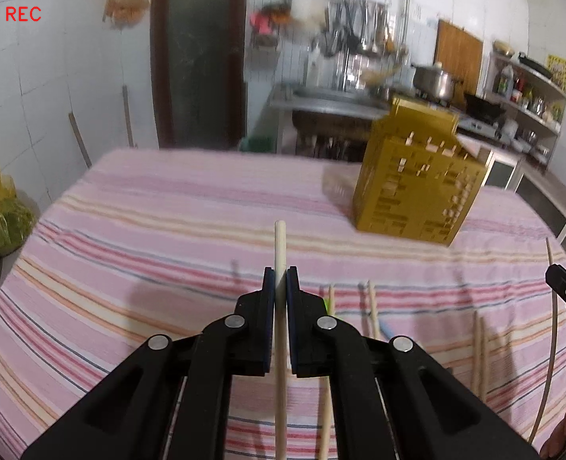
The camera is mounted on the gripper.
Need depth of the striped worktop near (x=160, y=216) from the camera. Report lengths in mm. Its depth is about 292 millimetres.
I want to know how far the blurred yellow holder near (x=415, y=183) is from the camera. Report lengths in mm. 251 millimetres or so.
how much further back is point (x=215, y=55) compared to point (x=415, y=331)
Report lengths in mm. 981 millimetres more distance.
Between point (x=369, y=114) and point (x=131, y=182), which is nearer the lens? That would be point (x=131, y=182).
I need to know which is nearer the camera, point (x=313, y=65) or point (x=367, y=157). Going with point (x=367, y=157).
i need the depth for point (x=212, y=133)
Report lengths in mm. The camera is 1536 millimetres from point (x=212, y=133).
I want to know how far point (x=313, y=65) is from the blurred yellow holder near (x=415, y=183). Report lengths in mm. About 1266 millimetres apart.
